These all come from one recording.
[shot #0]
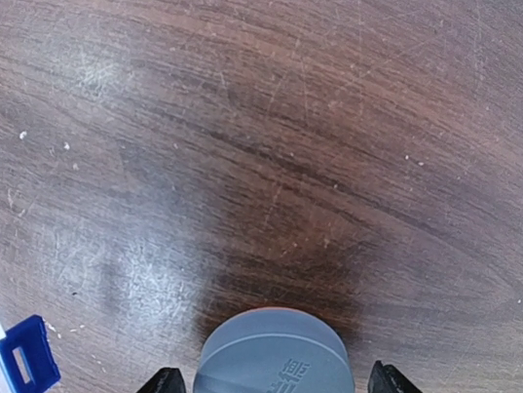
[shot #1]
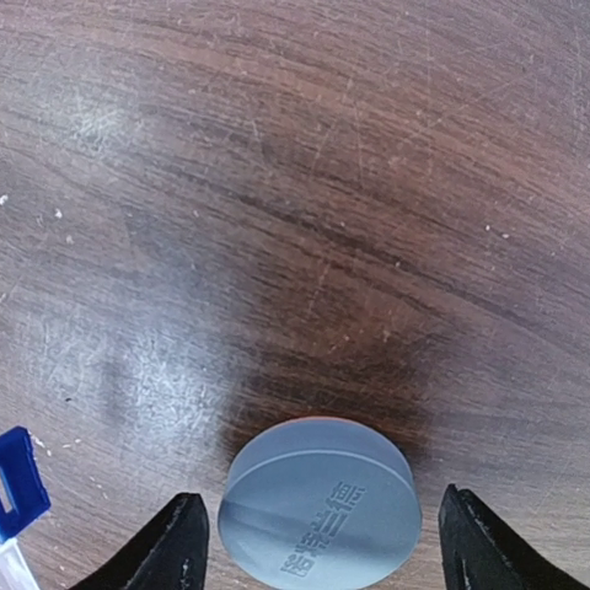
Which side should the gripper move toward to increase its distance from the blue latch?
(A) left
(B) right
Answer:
(B) right
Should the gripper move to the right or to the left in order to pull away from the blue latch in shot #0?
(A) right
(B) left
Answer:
(A) right
